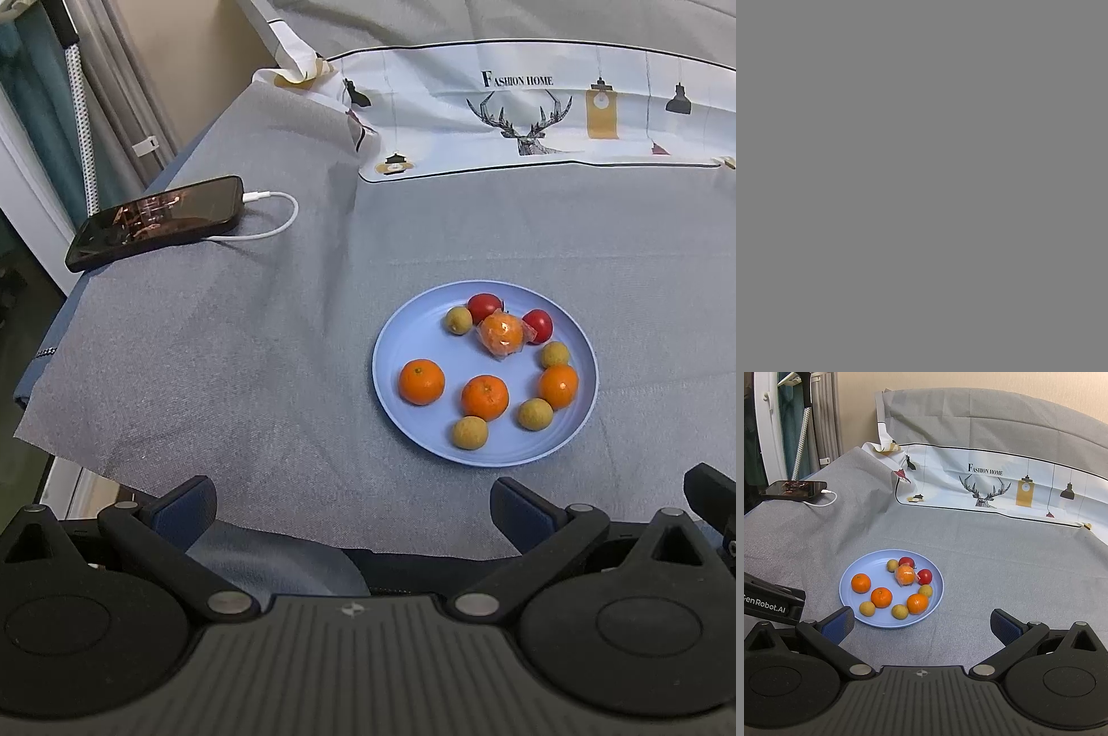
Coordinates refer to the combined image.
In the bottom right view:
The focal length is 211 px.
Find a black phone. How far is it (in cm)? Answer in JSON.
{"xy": [794, 487], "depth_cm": 39.6}
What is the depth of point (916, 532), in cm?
57.5
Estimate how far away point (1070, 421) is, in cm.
48.1
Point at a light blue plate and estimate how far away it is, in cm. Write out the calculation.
Location: (852, 573)
Edges: (838, 593), (944, 585)
Size in pixels = sqrt((944 - 838)^2 + (593 - 585)^2) = 106 px
Physical size ≈ 20.1 cm
Depth = focal length * physical size / size in pixels = 211 * 20.1 / 106 = 40.0 cm
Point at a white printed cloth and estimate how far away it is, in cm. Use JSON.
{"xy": [1022, 487], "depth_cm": 66.6}
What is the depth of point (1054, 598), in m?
0.397
